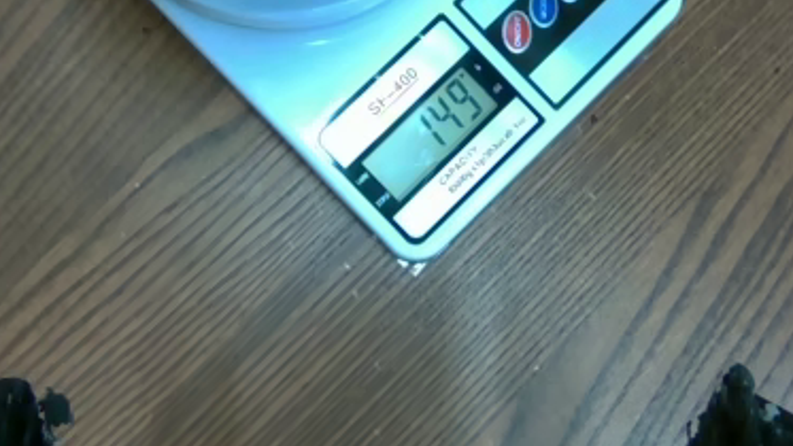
How far away does the display sit from the point where this was shot? Tell me briefly.
Answer:
The display is at a depth of 0.254 m.
Would a ruler show the display as wider than 0.01 m? Return a boolean.
Answer:
true
How far are the scale at pixel x=419, y=64 and the display at pixel x=445, y=119 from each other? Answer in a sentence.
Answer:
Taking depth into account, the scale at pixel x=419, y=64 and the display at pixel x=445, y=119 are 0.022 m apart.
how long is the display actually, not in the image
Tell me briefly.
Answer:
At its longest, the display measures roughly 0.052 m.
Where along the depth axis is the scale, counting from the camera? Answer in a sentence.
Answer:
From where the picture was taken, the scale is about 0.255 m away.
